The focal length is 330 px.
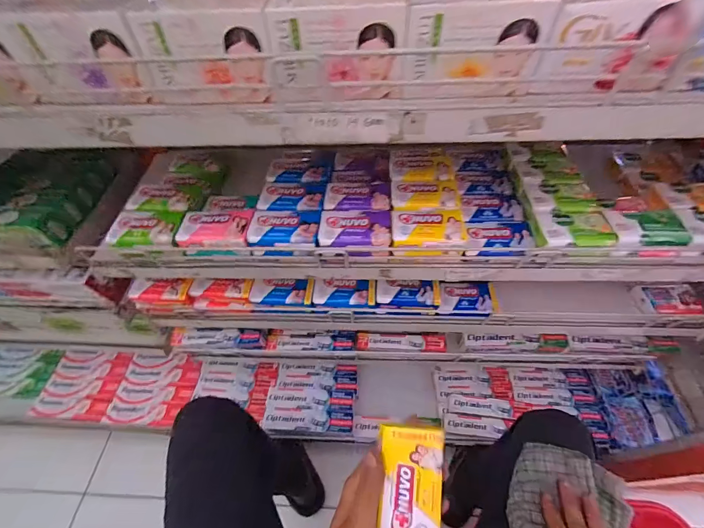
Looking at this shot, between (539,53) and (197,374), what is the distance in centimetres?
93.8

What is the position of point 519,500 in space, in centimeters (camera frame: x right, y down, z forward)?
(19.5, 27.6, 38.9)

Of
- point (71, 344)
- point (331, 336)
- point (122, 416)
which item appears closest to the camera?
point (331, 336)

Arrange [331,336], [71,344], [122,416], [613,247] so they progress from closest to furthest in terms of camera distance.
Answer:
[613,247], [331,336], [122,416], [71,344]

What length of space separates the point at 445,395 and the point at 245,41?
0.81 metres

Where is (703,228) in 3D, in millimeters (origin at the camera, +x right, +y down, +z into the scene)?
(388, -39, 368)

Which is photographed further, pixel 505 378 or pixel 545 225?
pixel 505 378

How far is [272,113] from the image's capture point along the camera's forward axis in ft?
0.84

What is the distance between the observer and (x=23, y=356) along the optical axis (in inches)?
34.13

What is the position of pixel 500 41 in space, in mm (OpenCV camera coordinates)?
(99, -148, 223)

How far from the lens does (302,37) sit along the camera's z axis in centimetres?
22.5

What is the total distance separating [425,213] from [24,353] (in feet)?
3.58

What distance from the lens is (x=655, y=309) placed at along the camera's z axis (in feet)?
1.65

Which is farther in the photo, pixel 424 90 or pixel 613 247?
pixel 613 247

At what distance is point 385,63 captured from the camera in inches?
9.29

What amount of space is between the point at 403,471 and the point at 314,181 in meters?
0.34

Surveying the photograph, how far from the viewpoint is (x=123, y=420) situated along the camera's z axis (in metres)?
0.81

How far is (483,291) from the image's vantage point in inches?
20.52

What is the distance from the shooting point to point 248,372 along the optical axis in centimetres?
86.8

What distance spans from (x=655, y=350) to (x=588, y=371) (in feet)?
1.01

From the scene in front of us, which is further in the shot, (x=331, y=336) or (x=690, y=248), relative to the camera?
(x=331, y=336)

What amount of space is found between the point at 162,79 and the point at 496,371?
34.98 inches

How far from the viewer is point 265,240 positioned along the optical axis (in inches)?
14.98
